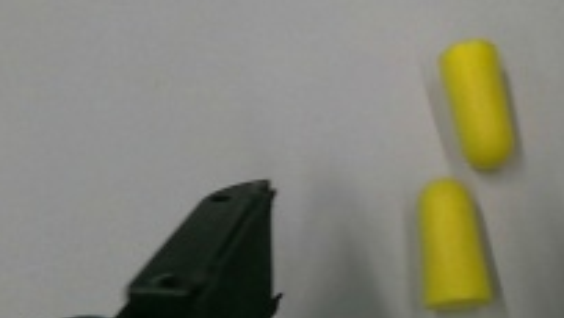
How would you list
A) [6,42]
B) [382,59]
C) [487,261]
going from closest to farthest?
[487,261]
[382,59]
[6,42]

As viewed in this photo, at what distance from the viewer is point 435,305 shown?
0.105m

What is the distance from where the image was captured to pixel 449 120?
0.124 metres

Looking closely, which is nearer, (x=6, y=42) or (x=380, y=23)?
(x=380, y=23)

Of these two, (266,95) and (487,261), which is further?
(266,95)

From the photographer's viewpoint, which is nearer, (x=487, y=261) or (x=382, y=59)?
(x=487, y=261)

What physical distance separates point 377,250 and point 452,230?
18 millimetres

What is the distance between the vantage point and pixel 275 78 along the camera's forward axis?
13.7 centimetres

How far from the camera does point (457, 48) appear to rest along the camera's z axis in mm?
116

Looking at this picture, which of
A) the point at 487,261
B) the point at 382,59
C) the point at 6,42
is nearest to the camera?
the point at 487,261

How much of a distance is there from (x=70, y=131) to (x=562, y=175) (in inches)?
4.26

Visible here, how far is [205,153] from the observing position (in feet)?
0.443

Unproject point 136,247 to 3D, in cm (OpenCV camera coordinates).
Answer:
(-2.9, 1.9, 13.2)

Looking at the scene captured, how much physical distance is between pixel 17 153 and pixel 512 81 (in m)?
0.111

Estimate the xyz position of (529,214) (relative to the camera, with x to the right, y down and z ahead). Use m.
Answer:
(0.049, 0.011, 0.114)

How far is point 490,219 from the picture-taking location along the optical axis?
11.5 cm

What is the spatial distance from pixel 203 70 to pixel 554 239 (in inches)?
3.35

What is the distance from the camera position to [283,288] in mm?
121

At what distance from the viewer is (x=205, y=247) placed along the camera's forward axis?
76mm

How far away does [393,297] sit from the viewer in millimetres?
115

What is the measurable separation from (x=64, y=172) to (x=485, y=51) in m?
0.094

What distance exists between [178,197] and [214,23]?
0.139 ft

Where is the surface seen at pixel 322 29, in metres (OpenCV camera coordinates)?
(0.010, -0.030, 0.139)
